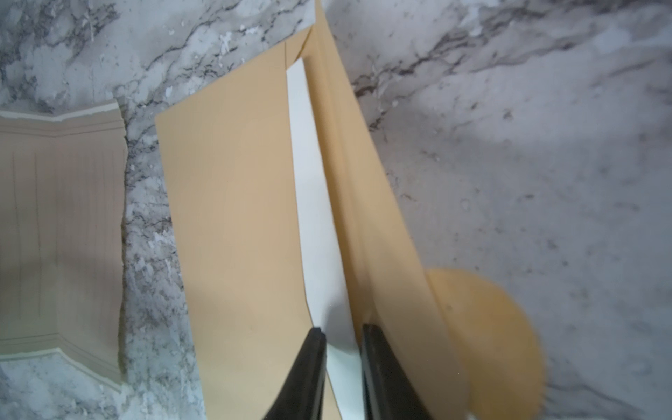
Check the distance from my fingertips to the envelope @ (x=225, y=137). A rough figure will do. About 0.11 metres from the envelope @ (x=225, y=137).
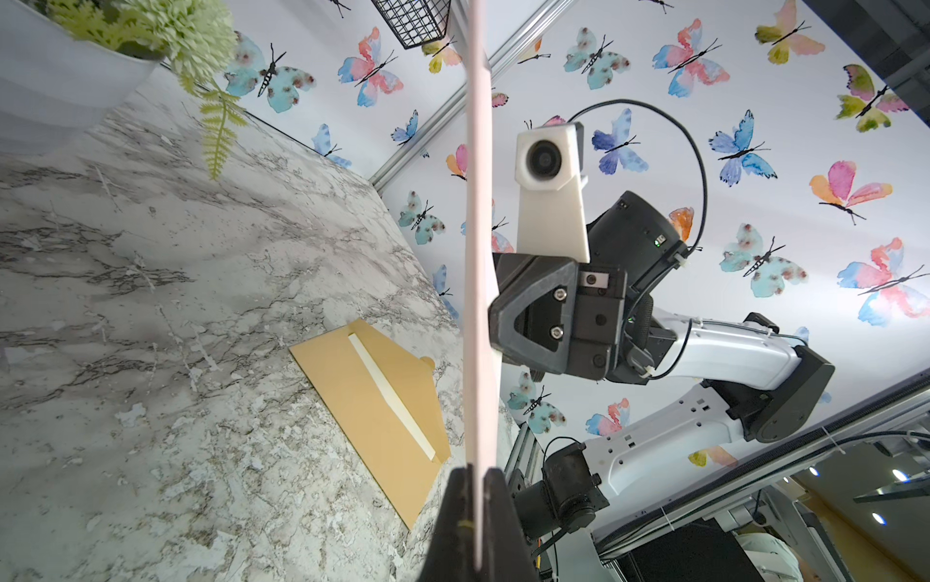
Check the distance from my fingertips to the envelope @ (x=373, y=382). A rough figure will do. About 0.36 metres from the envelope @ (x=373, y=382).
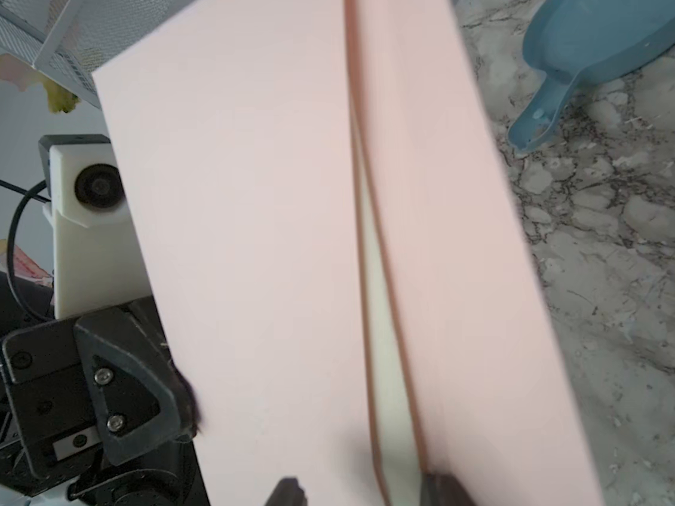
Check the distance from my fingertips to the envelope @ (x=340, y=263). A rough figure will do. About 0.05 metres from the envelope @ (x=340, y=263).
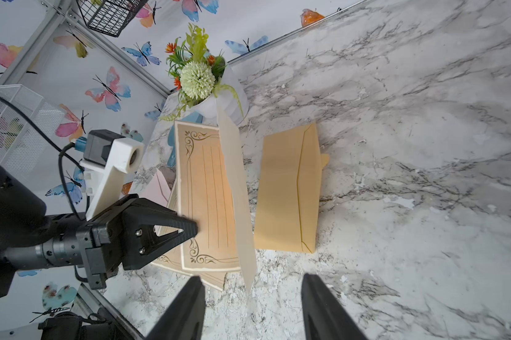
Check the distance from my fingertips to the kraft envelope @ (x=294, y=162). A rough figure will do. About 0.28 metres from the kraft envelope @ (x=294, y=162).
